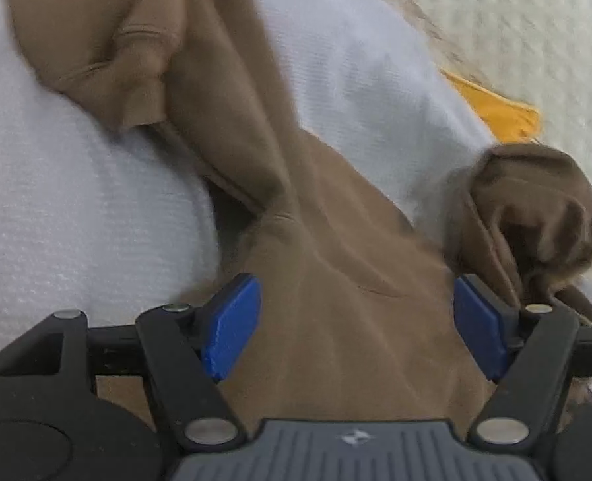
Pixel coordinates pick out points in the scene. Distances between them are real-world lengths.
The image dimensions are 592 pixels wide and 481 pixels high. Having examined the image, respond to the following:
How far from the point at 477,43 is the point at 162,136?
2.471 ft

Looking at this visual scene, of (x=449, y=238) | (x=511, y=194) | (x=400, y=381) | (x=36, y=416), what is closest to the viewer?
(x=36, y=416)

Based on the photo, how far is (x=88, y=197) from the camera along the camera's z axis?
286 mm

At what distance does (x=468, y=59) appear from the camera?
881 millimetres

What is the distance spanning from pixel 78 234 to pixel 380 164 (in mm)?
431

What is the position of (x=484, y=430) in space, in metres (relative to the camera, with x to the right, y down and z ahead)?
(0.025, 0.027, 0.062)

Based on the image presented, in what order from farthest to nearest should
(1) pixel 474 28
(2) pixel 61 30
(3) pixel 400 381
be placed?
1. (1) pixel 474 28
2. (3) pixel 400 381
3. (2) pixel 61 30

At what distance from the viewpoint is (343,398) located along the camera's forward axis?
31.4 centimetres

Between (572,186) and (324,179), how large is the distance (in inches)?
11.42

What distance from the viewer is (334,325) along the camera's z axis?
1.112ft

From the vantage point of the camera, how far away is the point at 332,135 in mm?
589

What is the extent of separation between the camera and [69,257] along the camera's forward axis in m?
0.255

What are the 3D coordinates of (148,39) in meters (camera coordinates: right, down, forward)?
(-0.098, -0.125, 0.290)

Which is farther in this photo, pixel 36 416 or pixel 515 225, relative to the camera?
pixel 515 225

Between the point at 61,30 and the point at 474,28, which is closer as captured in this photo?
the point at 61,30

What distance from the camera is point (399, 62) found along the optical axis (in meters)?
0.650

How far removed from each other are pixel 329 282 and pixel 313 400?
0.089m

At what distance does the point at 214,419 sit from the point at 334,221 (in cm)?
40.0

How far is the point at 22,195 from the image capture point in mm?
250

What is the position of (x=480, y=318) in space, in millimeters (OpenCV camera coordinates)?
(44, 20, 113)

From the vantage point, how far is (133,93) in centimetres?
29.6

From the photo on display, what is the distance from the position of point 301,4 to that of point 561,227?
43.8 centimetres
